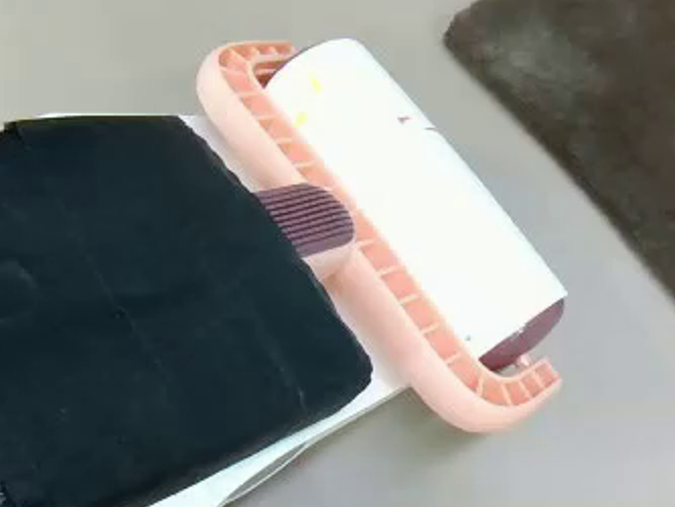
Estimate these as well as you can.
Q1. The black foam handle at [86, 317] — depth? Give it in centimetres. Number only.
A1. 11

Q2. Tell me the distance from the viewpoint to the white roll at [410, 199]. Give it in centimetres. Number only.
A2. 19

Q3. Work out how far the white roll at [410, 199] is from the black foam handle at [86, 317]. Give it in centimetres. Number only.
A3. 10

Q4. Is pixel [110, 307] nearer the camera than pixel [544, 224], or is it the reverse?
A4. pixel [110, 307]

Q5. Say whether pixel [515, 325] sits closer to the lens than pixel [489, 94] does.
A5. yes

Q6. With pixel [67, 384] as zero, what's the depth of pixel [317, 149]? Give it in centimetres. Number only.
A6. 9

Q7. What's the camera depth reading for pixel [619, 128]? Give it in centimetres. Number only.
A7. 25

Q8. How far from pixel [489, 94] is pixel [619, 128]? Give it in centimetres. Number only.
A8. 5

